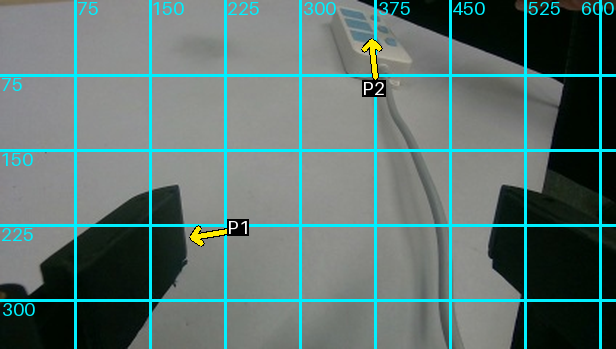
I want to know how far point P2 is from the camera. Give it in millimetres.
365
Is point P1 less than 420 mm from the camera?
yes
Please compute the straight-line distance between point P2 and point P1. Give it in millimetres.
305
